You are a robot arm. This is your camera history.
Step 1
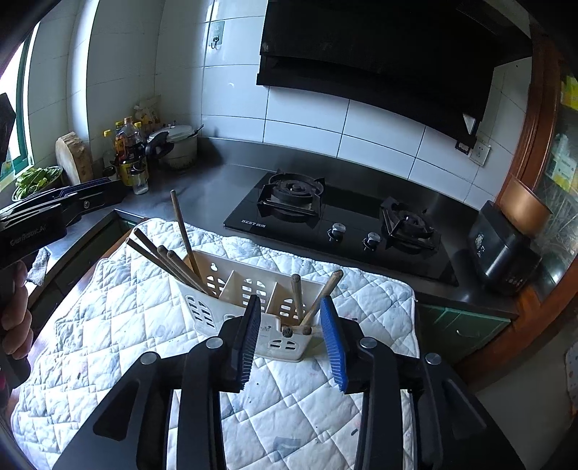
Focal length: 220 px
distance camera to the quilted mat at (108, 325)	12 inches
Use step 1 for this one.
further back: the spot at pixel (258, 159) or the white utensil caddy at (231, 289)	the spot at pixel (258, 159)
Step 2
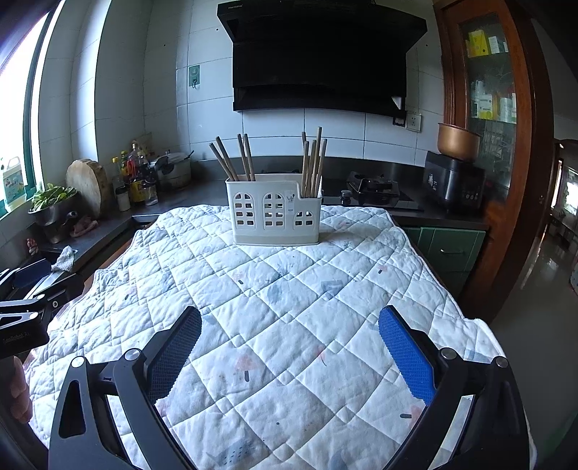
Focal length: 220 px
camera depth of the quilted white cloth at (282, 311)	12 inches
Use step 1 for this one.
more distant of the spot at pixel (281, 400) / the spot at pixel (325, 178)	the spot at pixel (325, 178)
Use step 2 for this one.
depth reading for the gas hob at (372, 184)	35 inches
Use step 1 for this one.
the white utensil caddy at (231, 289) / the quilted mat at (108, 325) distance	11 inches
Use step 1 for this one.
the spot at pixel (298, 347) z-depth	12 inches
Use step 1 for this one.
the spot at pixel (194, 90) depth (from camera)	31 inches
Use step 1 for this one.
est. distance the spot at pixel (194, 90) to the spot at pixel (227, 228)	30 inches
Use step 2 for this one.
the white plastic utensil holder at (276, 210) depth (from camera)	17 inches
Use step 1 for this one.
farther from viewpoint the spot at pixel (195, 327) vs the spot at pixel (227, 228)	the spot at pixel (227, 228)
